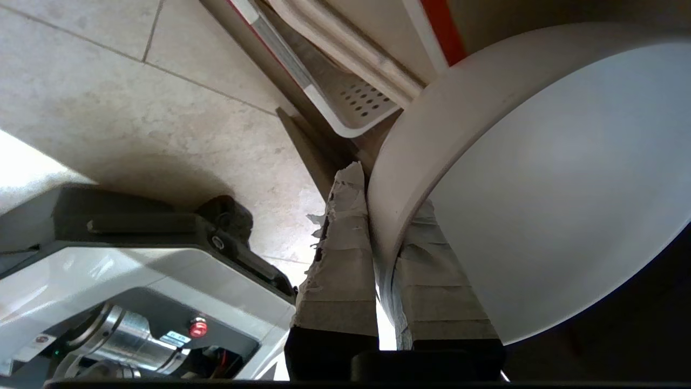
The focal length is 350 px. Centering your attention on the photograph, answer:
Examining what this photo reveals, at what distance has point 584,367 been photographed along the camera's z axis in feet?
1.52

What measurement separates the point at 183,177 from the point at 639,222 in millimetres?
650

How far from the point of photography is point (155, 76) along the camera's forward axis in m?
0.53

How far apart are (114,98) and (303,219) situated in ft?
1.39

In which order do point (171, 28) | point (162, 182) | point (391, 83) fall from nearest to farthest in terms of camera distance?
1. point (391, 83)
2. point (171, 28)
3. point (162, 182)

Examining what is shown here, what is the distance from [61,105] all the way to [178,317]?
0.35 meters

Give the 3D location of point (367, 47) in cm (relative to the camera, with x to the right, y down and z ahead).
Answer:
(1.5, -10.1, 22.7)

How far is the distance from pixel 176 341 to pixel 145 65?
418mm

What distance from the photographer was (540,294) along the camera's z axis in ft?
0.48

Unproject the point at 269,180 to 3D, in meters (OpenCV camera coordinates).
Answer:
(-0.151, -0.043, 0.708)

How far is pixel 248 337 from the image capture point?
0.58 metres

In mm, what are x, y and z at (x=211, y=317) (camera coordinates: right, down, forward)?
(-198, 173, 523)

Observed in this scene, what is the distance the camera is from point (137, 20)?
480 millimetres

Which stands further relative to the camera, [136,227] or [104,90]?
[104,90]

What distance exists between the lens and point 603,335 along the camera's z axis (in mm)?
458

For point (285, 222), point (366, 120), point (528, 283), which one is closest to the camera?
point (528, 283)

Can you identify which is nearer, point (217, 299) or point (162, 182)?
point (217, 299)

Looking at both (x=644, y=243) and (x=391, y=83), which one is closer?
(x=644, y=243)

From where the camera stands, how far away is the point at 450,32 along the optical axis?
14.4 cm

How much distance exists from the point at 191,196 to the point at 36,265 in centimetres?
28.3

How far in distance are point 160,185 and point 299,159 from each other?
0.26m

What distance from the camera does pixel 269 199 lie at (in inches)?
28.83

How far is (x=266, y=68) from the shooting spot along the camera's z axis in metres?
0.47
